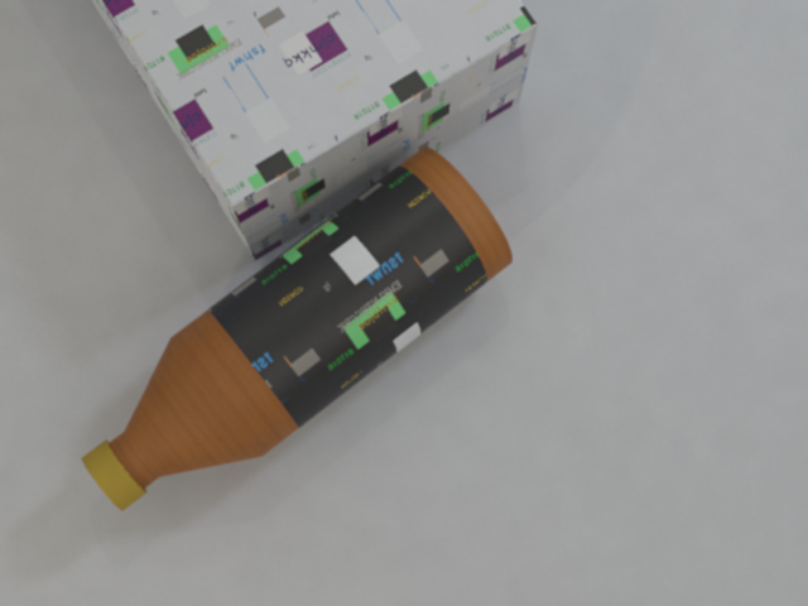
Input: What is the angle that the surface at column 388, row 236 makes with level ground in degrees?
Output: 6 degrees
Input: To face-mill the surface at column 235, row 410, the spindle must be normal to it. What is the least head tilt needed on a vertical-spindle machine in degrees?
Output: 28 degrees
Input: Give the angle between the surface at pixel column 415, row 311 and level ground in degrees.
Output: 56 degrees
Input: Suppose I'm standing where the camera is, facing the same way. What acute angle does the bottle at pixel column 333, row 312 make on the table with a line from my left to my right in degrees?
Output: 38 degrees
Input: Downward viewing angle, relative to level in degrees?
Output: 77 degrees
